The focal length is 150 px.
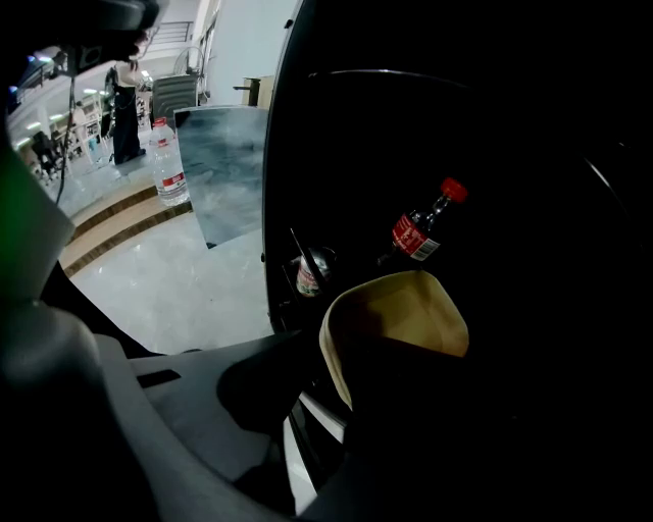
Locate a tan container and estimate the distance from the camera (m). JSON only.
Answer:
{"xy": [398, 317], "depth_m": 0.165}

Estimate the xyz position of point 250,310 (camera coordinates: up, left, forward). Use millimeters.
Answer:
(-301, 432, 804)

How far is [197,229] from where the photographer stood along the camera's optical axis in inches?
39.89

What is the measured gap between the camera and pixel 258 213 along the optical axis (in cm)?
107.9

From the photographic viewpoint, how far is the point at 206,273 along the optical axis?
843mm

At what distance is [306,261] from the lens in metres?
0.218

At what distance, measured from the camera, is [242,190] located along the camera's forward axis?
84.9 centimetres

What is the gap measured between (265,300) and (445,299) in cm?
89.4

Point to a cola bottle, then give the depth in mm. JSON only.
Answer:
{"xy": [423, 229], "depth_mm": 152}

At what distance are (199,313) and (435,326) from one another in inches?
40.53

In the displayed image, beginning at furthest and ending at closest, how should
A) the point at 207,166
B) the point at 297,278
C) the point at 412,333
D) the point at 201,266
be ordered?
the point at 201,266 → the point at 207,166 → the point at 297,278 → the point at 412,333

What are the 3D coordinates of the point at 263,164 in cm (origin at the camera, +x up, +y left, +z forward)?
(13.3, 8.9, 19.1)

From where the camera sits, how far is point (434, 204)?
0.475ft

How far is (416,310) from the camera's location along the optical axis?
0.172 meters

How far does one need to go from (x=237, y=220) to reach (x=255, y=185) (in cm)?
28.3

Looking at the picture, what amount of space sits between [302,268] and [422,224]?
19.2 cm

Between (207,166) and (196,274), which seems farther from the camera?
(196,274)

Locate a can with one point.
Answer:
(308, 274)

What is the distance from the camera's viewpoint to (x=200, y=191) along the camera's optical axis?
0.653 m

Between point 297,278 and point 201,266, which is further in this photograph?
point 201,266
